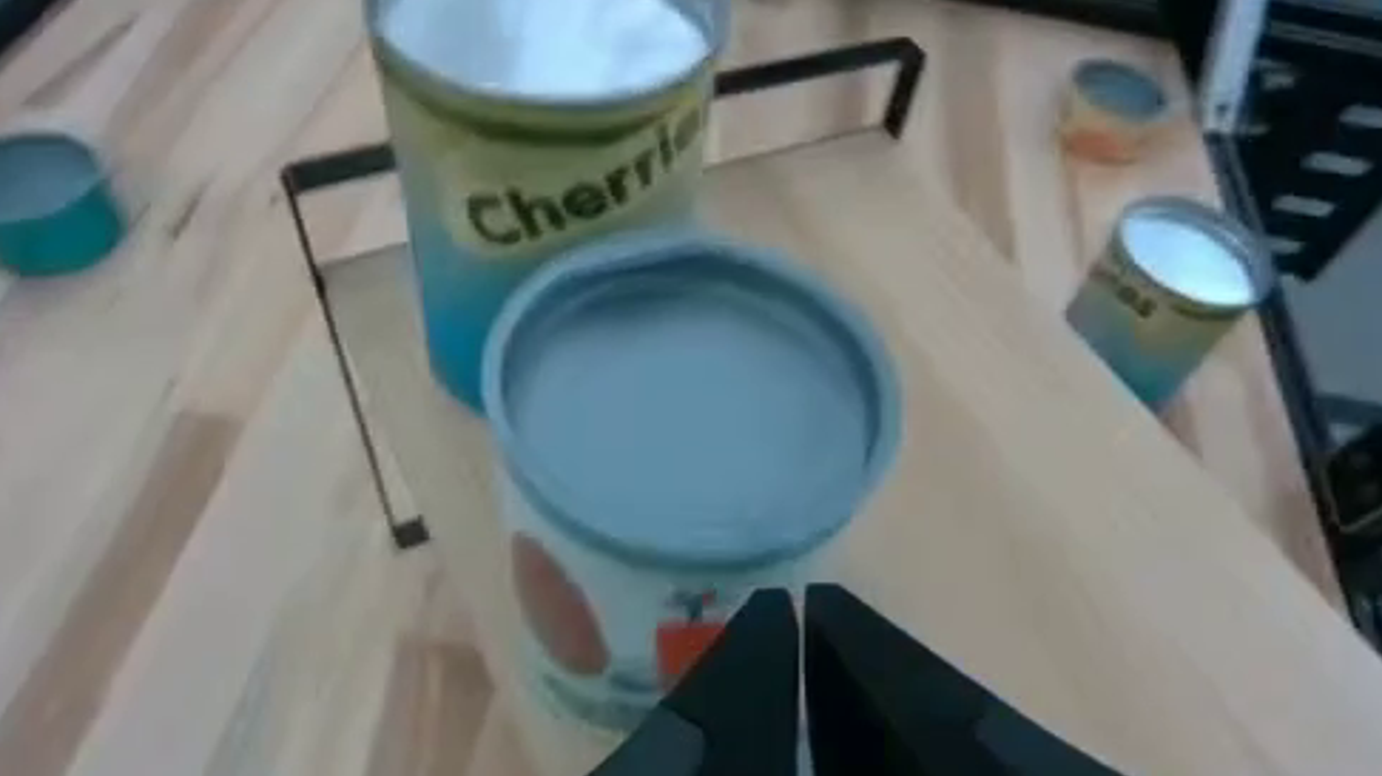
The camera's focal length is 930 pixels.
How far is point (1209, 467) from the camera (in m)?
0.457
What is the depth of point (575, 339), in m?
0.149
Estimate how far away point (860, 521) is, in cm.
23.3
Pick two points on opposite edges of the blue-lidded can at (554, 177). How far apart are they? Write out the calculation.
Actual span ≈ 5.9 cm
Endpoints: (402, 177), (698, 177)
Span in the image = 698 − 402 = 296 px
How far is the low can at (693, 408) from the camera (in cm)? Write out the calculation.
Actual span ≈ 6.9 cm
Endpoints: (513, 559), (832, 293)
Span in the image = √((832 − 513)² + (559 − 293)²) = 415 px
Distance from the camera = focal length × actual span ÷ span in the image = 930 × 6.9 ÷ 415 = 15.5 cm
